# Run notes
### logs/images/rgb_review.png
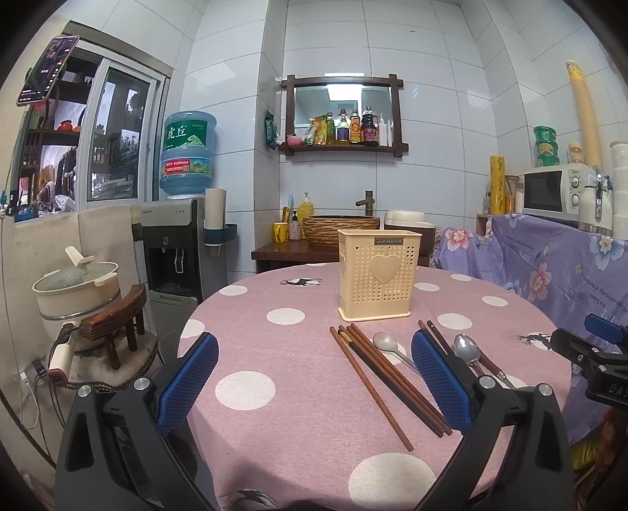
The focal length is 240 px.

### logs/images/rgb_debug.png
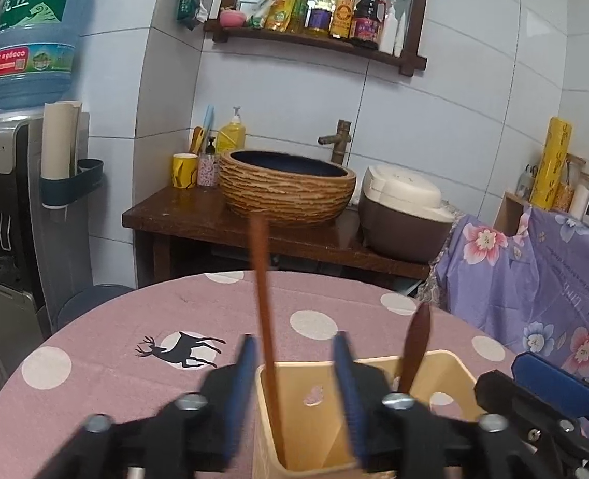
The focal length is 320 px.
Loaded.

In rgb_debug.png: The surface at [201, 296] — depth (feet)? 1.5
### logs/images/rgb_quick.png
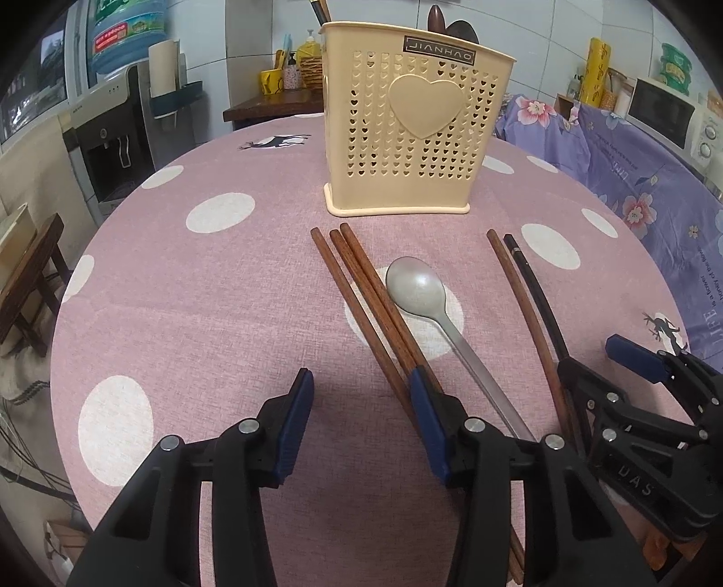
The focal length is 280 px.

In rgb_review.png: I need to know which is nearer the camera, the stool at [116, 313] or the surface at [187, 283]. stool at [116, 313]
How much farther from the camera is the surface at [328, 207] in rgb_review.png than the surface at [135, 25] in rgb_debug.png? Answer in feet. 2.7
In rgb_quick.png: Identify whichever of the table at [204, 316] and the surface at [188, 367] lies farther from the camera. table at [204, 316]
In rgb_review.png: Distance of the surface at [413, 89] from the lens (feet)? 3.8
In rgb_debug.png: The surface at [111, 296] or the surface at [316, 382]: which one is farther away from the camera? surface at [111, 296]
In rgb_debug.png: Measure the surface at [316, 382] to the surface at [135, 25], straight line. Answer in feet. 2.8
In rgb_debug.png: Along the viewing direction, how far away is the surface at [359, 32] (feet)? 2.8
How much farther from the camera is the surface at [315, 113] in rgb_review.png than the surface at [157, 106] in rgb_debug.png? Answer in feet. 1.7
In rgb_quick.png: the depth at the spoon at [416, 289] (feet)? 0.5
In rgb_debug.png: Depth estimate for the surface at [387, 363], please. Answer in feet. 0.6
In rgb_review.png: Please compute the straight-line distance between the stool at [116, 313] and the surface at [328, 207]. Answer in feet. 4.1
